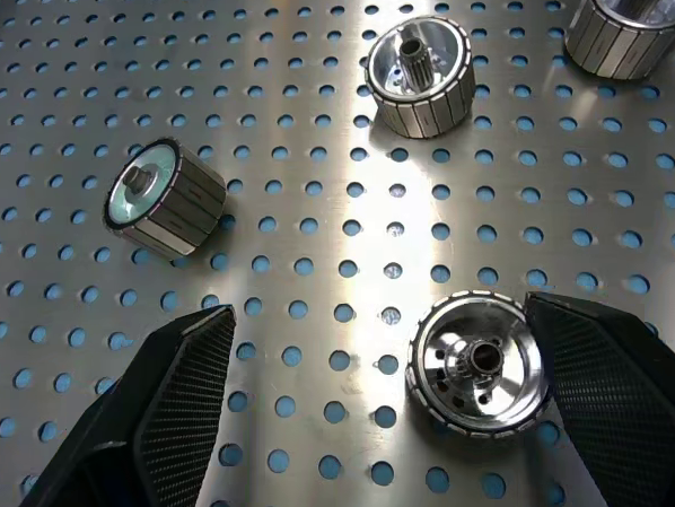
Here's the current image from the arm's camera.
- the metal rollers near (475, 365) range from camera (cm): 10.8
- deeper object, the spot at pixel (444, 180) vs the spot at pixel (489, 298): spot at pixel (444, 180)
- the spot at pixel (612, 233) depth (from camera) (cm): 13.9
